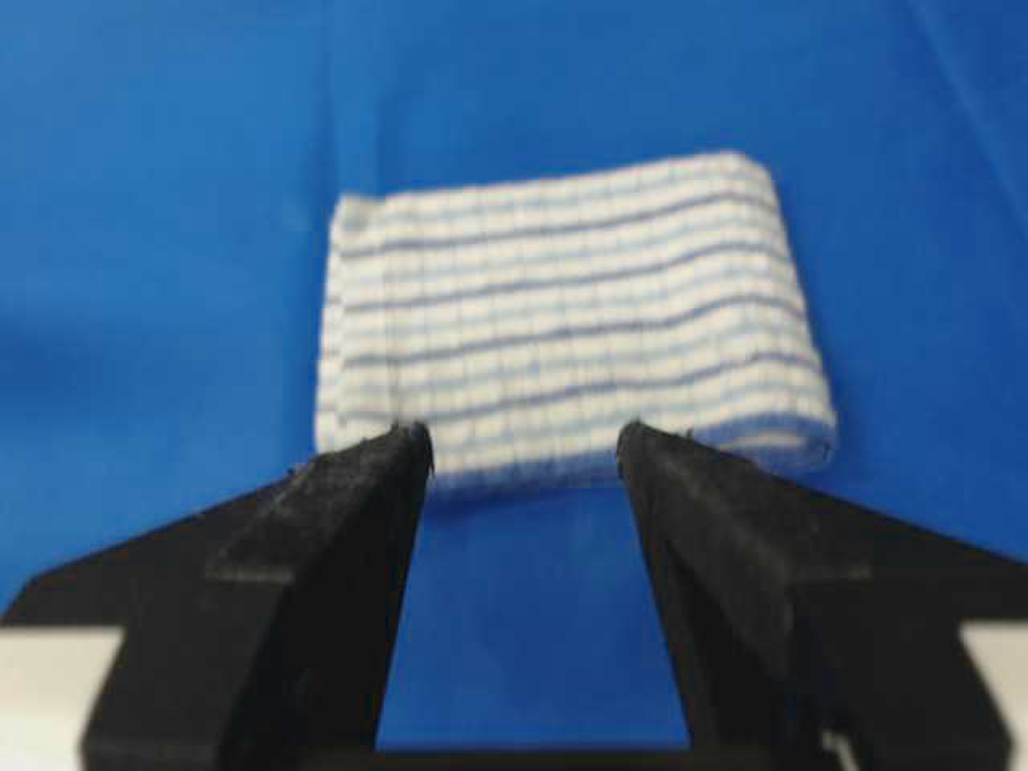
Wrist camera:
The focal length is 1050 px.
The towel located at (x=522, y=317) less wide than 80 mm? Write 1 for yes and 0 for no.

0

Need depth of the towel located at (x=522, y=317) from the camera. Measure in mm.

404 mm

